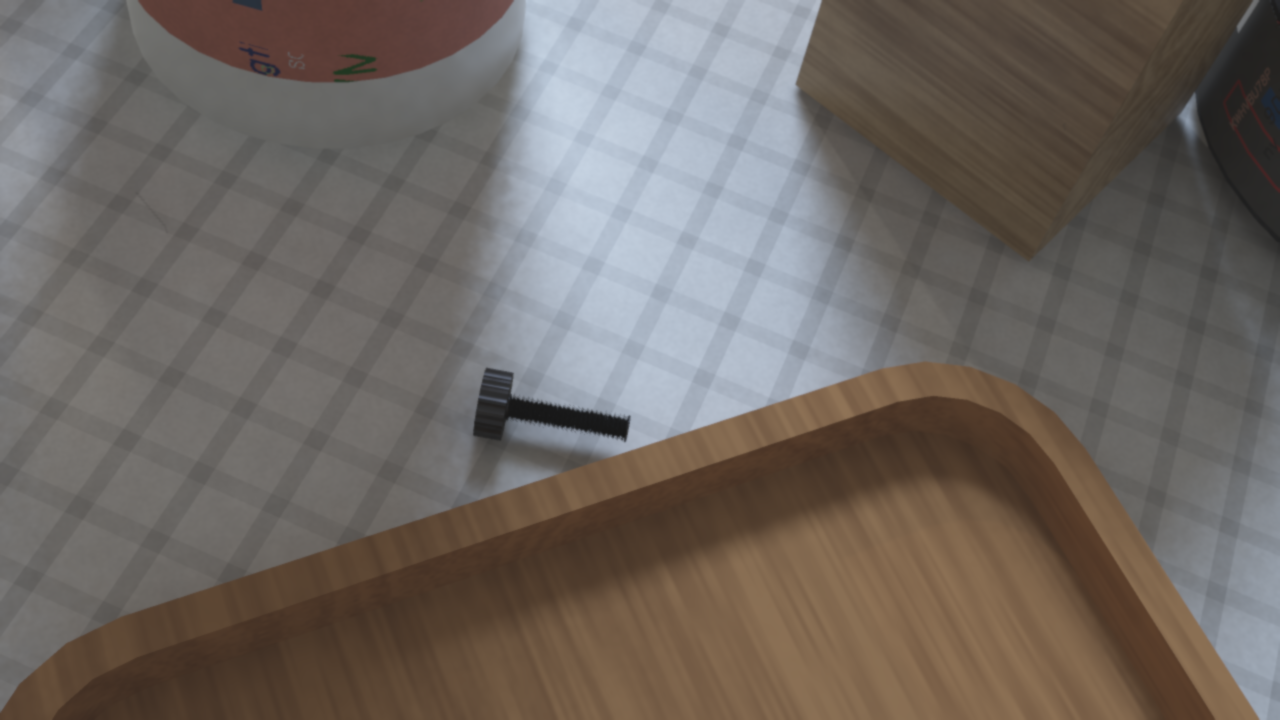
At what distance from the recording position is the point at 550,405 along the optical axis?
208mm

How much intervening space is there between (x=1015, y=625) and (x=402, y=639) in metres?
0.081

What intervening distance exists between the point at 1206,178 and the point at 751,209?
0.080m

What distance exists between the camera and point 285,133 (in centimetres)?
23.1

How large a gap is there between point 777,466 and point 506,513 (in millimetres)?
40

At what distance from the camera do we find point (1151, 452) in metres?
0.224

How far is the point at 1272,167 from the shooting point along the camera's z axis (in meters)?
0.239

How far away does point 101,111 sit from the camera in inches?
9.15

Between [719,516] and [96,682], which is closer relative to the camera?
[96,682]

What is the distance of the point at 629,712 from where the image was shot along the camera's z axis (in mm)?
189

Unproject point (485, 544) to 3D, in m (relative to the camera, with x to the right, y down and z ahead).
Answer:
(-0.019, 0.023, 0.189)

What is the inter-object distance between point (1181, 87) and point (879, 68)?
49 mm

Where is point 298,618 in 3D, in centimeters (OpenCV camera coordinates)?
(-4.2, 3.1, 18.4)

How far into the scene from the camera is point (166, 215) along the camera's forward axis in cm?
22.4

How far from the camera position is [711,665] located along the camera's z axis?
7.63 inches

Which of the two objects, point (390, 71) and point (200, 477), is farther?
point (390, 71)

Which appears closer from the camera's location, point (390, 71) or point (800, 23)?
point (390, 71)
